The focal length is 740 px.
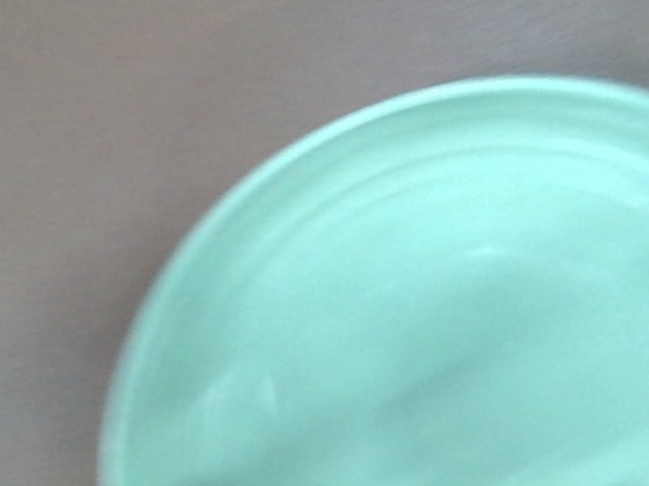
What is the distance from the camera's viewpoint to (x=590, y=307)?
18.7 centimetres

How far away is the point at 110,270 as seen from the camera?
204 millimetres

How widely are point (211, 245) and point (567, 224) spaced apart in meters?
0.089

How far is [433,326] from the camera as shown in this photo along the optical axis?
0.192 metres

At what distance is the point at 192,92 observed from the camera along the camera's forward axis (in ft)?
0.652

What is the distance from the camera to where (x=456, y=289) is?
0.191 m

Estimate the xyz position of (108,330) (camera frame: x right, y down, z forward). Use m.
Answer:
(-0.059, 0.024, 0.205)

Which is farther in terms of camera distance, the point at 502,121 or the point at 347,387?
the point at 347,387

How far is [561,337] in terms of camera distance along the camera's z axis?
18.9 centimetres

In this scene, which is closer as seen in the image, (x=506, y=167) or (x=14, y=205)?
(x=506, y=167)

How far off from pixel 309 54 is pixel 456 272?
0.068 m

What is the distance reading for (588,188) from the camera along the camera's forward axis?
18.3 cm

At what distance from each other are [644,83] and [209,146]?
113mm

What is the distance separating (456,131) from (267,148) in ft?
0.165

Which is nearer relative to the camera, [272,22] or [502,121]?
[502,121]

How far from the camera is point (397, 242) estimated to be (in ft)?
0.626

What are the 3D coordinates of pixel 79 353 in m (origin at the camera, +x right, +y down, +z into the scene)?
(-0.067, 0.030, 0.206)

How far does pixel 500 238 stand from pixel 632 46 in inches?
2.30

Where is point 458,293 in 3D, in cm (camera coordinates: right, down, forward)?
(3.5, 1.3, 19.1)

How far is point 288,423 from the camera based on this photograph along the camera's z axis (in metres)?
0.197

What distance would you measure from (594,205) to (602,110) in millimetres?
28
